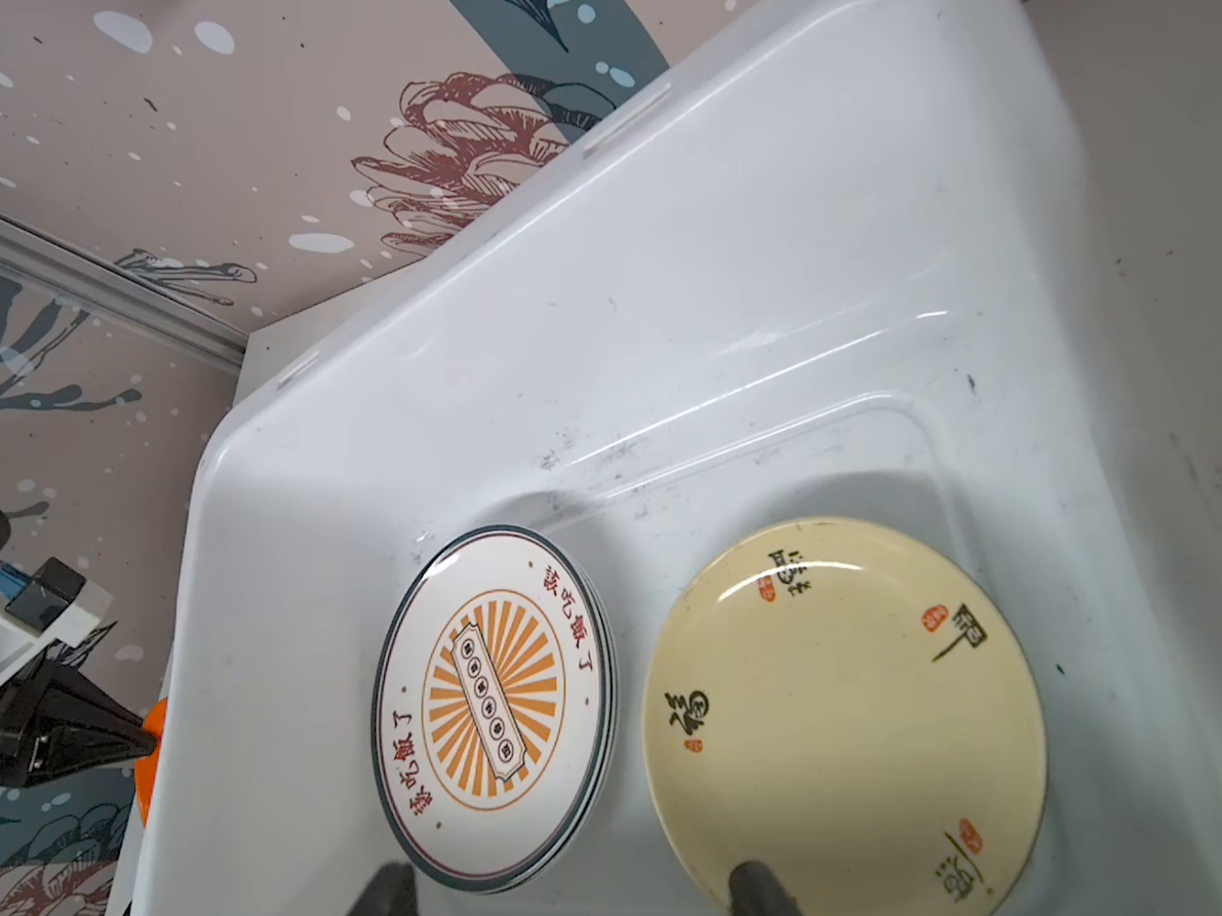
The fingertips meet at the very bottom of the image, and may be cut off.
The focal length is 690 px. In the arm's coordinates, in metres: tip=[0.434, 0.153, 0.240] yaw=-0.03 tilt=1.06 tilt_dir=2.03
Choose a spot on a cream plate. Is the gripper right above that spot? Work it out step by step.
Cream plate: at (844, 735)
Spot straight below the gripper: (941, 850)
Error right in the image ~ -0.028 m
Error up in the image ~ 0.037 m
Image right, in the arm's axes = (cos(yaw), sin(yaw)) = (cos(-0.03), sin(-0.03)) = (1.000, -0.030)
Image up, in the arm's axes = (-sin(yaw), cos(yaw)) = (0.030, 1.000)
Move = error right * image right + error up * image up = -0.028 * (1.000, -0.030) + 0.037 * (0.030, 1.000) = (-0.027, 0.038) m
New position = tip + move = (0.434, 0.153) + (-0.027, 0.038) = (0.407, 0.191) m
Length of the move = sqrt((-0.027)**2 + 0.038**2) = 0.047 m
Lined up (within 0.02 m)? 0.047 >= 0.02, so no
